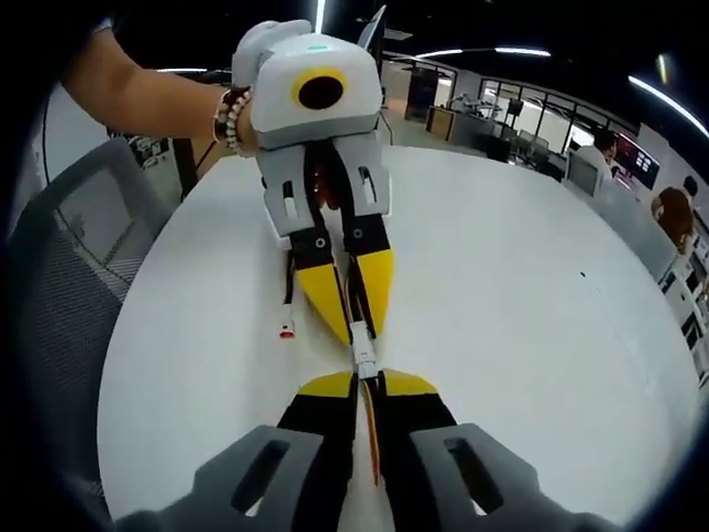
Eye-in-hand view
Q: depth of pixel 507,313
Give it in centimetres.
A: 18.0cm
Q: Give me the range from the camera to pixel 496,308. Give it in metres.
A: 0.183m
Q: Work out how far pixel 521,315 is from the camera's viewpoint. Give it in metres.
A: 0.179m
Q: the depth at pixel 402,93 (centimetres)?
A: 425.9cm
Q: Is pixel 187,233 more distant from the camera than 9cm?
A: yes
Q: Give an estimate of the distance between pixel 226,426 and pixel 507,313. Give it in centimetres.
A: 23.6cm
